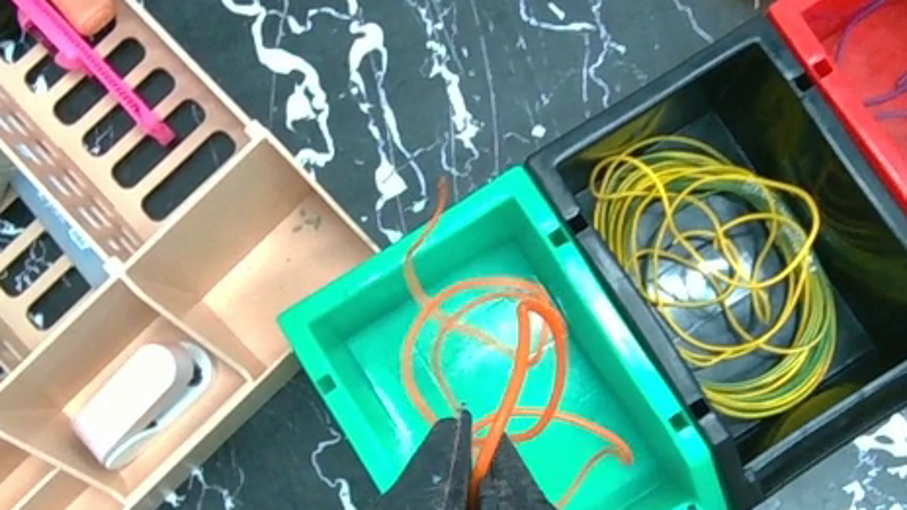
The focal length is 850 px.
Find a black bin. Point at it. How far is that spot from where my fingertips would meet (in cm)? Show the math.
Where the fingertips would meet: pixel (471, 433), depth ≈ 14.9 cm
Black bin: pixel (739, 100), depth ≈ 39.4 cm
Forward = object depth − fingertip depth = 39.4 − 14.9 = 24.5 cm
Right of the fingertips ≈ 12.1 cm
Down from the fingertips ≈ -12.6 cm
Distance = √(forward² + right² + down²) = √(24.5² + 12.1² + (-12.6)²) = 30.1 cm
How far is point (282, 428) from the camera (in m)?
0.423
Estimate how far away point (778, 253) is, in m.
0.415
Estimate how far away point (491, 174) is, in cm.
43.0
